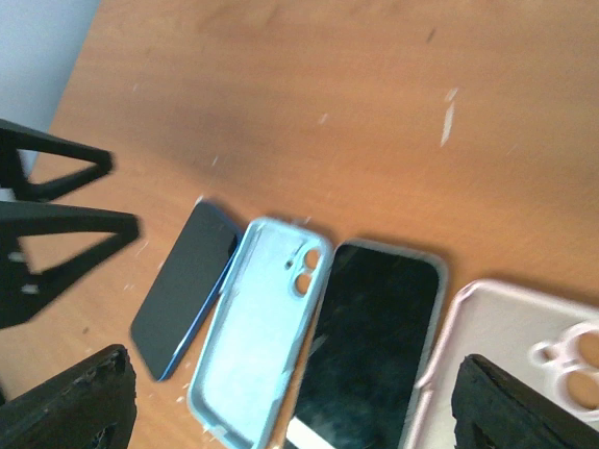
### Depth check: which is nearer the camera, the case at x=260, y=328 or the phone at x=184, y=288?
case

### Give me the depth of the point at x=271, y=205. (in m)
0.312

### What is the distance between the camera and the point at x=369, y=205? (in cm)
26.2

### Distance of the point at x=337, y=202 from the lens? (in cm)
27.8

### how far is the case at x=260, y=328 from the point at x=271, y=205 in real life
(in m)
0.091

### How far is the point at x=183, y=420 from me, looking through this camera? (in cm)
31.0

